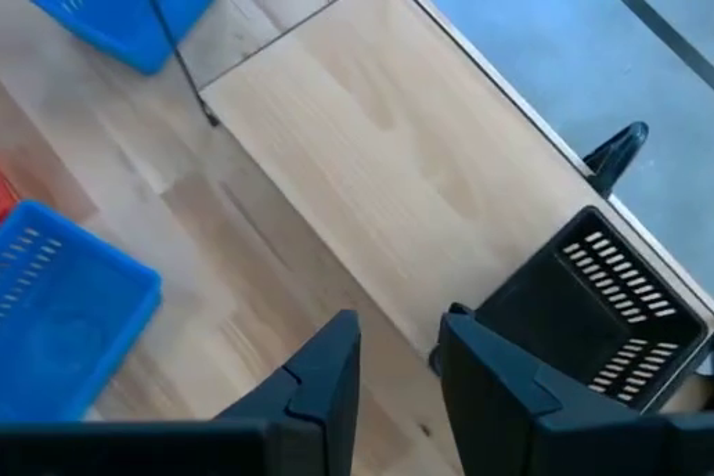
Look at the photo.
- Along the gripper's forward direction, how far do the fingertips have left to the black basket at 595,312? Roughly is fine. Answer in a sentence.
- Only counting the approach direction, the black basket at 595,312 is forward of the fingertip plane by 21 centimetres.
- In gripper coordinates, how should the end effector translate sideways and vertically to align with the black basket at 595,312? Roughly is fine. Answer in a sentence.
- Aligning the claw with the black basket at 595,312 in the gripper frame takes 17 centimetres right and 11 centimetres down.
